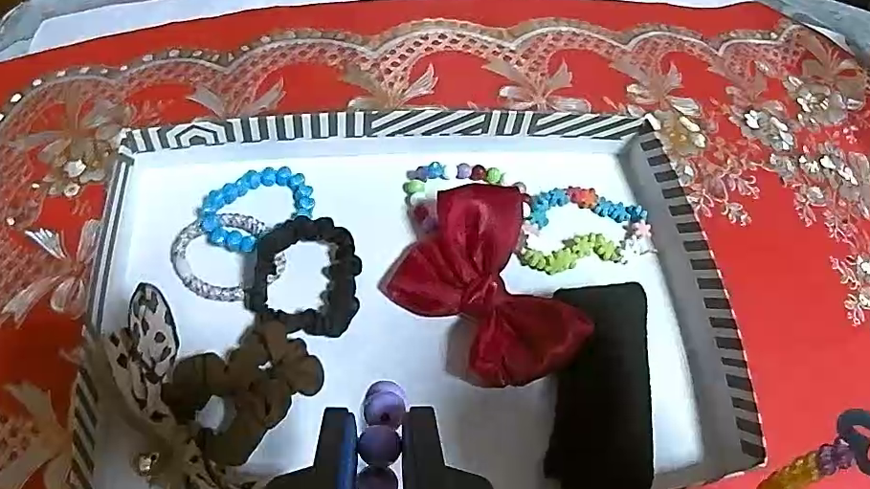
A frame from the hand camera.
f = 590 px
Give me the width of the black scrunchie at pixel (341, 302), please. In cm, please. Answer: 5.3 centimeters
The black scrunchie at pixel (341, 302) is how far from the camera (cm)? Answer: 30.1 centimeters
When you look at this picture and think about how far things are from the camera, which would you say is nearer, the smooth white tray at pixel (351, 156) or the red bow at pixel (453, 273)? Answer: The red bow
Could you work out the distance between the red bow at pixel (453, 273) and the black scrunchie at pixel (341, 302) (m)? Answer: 0.060 meters
